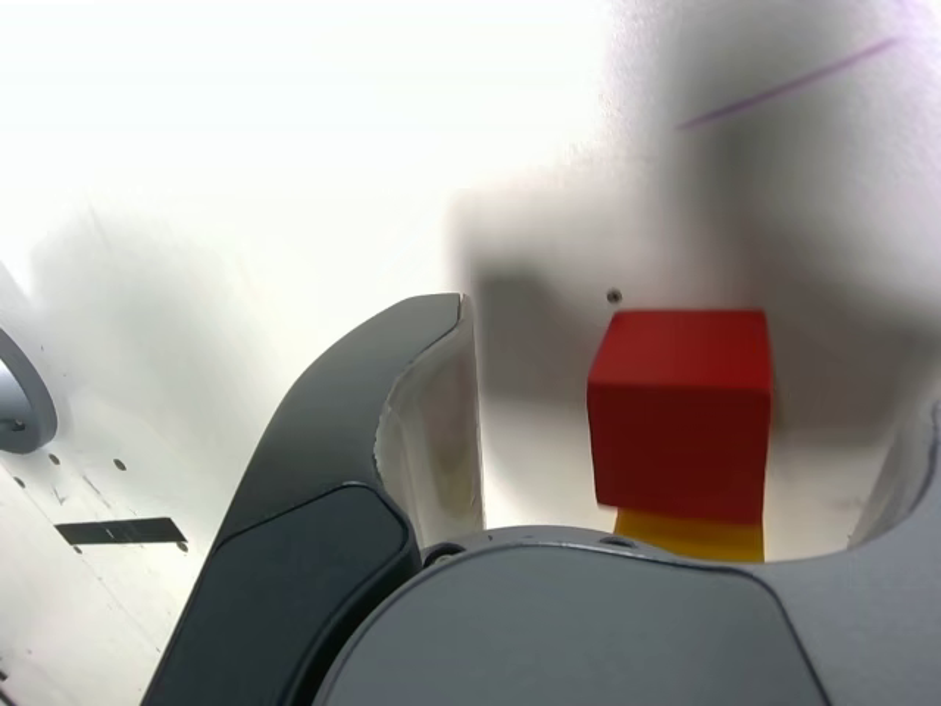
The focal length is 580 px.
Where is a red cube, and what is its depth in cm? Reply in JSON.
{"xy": [681, 378], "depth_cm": 13.1}
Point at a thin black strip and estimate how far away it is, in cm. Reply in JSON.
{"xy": [152, 530], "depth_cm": 35.9}
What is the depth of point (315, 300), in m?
0.211
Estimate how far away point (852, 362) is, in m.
0.150
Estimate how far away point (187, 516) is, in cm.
33.3
